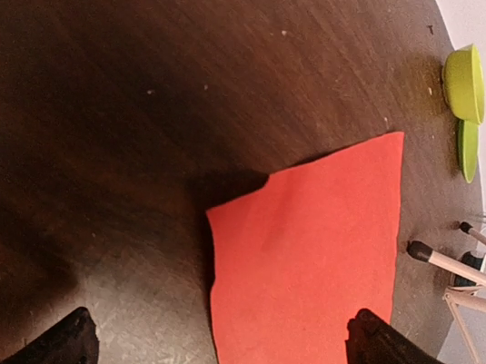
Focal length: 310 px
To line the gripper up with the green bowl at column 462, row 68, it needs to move 29.7cm right.
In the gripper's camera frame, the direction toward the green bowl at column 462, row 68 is up.
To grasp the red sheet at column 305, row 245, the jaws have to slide right.
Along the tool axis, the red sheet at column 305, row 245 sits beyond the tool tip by 8.0cm.
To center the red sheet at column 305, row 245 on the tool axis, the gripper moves 5.0cm right and 2.5cm down.
